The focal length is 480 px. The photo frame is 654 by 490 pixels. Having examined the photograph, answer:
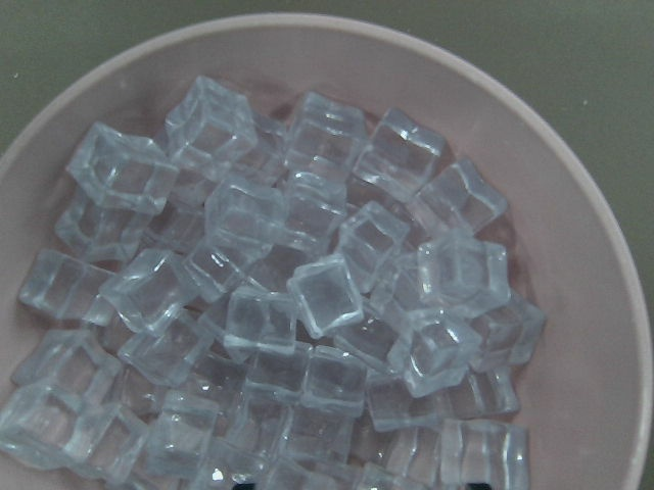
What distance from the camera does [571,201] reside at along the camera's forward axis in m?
0.169

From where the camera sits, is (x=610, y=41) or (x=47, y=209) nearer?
(x=47, y=209)

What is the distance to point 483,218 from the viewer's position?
0.174m

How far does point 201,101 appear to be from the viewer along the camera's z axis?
0.163m

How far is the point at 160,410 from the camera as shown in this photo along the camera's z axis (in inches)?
7.40

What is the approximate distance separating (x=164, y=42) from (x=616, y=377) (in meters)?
0.189

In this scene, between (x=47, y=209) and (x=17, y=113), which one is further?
(x=17, y=113)

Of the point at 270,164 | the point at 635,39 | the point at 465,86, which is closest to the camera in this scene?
the point at 465,86

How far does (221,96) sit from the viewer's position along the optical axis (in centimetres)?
16.6

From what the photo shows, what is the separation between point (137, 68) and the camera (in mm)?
156

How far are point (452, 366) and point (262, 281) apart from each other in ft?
0.261

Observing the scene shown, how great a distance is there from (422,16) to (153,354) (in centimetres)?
19.2

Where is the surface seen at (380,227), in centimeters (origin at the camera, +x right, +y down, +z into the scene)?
(2.0, -0.8, 18.3)

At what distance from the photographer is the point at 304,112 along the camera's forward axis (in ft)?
0.577

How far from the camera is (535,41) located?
0.722 feet

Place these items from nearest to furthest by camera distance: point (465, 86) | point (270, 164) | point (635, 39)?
point (465, 86) < point (270, 164) < point (635, 39)

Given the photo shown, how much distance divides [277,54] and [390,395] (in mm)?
135

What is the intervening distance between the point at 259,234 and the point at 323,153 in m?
0.039

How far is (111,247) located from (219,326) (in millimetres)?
51

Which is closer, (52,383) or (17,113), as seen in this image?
(52,383)

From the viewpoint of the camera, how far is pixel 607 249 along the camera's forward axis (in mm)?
169

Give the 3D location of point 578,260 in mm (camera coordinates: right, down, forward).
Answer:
(91, 5, 171)

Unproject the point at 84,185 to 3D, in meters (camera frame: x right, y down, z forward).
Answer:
(-0.083, -0.021, 0.163)
